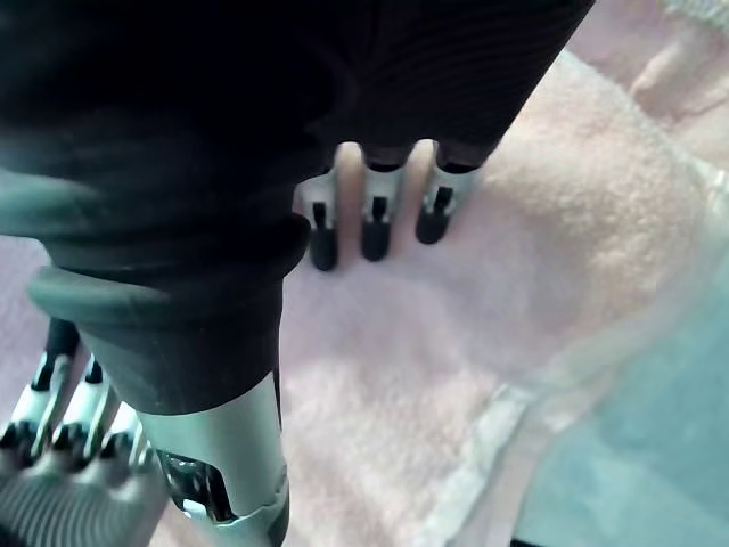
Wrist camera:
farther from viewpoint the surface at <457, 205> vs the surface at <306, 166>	the surface at <457, 205>
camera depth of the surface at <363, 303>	7.6 inches
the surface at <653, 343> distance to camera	7.2 inches
